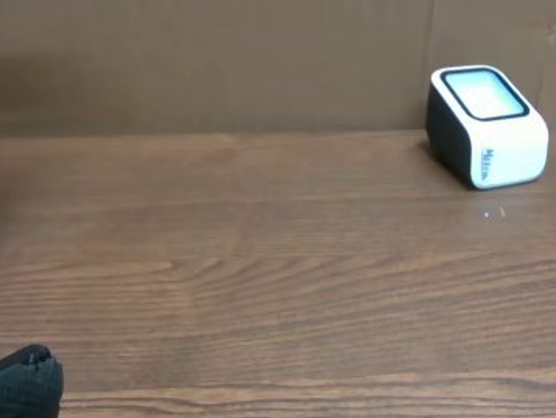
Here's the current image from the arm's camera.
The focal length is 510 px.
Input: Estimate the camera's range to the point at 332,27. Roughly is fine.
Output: 56 centimetres
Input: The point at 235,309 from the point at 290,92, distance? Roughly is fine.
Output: 32 centimetres
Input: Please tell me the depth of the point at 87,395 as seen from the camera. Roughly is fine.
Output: 30 centimetres
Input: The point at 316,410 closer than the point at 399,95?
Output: yes
